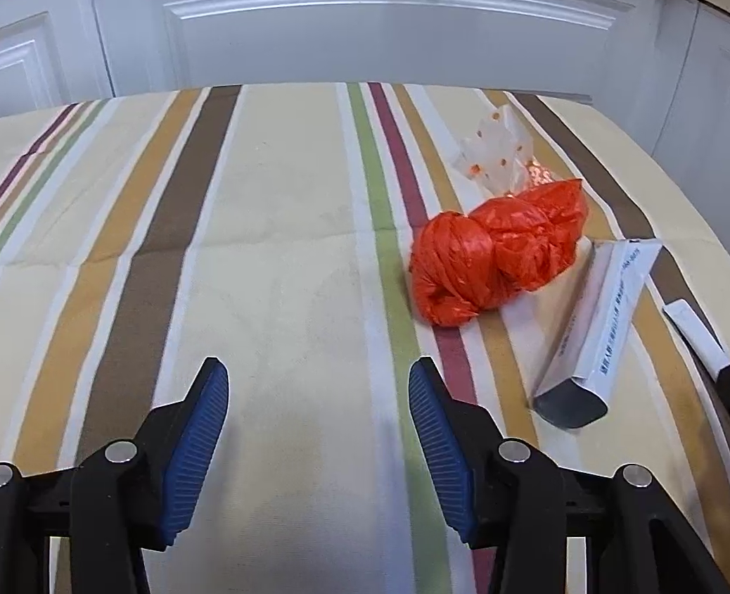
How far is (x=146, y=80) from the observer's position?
0.418 metres

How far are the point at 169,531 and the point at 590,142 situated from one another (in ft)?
1.267

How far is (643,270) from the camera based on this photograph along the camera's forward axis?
19.7 cm

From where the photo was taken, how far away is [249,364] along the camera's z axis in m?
0.173

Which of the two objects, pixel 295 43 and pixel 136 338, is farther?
pixel 295 43

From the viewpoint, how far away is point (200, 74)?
0.431 metres

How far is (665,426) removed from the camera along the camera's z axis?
0.158 metres

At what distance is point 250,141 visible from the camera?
28.9 centimetres

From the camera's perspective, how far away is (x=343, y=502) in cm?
14.0

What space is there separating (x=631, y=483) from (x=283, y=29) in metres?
0.500

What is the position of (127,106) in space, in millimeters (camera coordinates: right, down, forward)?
(-220, -177, 334)

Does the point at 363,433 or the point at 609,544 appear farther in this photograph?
the point at 363,433

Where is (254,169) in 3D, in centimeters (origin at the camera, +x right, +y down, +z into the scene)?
(-7.0, -8.2, 26.5)

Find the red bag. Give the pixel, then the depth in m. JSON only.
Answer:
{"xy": [495, 257], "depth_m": 0.167}

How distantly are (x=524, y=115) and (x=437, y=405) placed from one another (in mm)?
328

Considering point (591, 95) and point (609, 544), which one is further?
point (591, 95)

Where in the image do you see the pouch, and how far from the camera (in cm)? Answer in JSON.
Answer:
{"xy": [600, 328], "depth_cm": 15.9}

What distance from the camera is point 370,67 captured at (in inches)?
18.61

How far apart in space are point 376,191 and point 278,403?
0.144m
